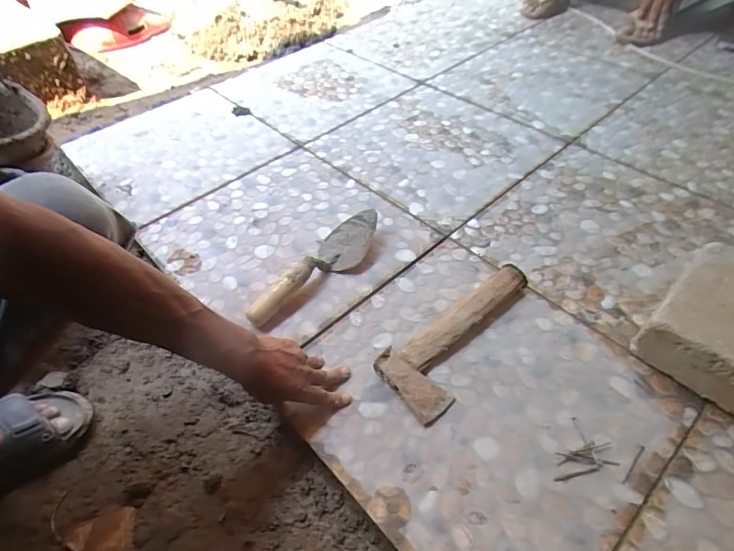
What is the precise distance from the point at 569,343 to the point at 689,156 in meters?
0.57

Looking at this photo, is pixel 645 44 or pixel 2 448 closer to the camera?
pixel 2 448

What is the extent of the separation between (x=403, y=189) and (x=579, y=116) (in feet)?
1.59

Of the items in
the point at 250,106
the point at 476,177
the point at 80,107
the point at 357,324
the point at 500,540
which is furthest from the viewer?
the point at 80,107

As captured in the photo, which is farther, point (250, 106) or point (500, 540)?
point (250, 106)

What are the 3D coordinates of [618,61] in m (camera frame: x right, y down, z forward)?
(0.667, -0.572, 1.215)

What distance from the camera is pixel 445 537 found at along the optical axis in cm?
46.1

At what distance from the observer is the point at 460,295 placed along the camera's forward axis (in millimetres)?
668

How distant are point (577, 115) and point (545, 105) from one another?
7.7 cm

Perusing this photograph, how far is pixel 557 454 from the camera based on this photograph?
518 mm

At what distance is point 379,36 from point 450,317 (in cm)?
103.7

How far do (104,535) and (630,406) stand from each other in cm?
64.7

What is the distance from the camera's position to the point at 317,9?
179.8cm

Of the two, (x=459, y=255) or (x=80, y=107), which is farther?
(x=80, y=107)

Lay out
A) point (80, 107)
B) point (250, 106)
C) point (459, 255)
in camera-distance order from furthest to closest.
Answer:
point (80, 107), point (250, 106), point (459, 255)

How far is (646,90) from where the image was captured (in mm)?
1095

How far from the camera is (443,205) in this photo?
807 mm

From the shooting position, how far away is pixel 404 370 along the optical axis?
1.845ft

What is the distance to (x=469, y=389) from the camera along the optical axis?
22.52 inches

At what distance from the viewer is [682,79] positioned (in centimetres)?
112.2

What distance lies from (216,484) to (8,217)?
37.9cm

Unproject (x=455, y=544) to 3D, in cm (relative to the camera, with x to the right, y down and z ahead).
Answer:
(9.0, 27.9, 45.7)

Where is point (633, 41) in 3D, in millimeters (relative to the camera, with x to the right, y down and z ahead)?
(753, -666, 1301)
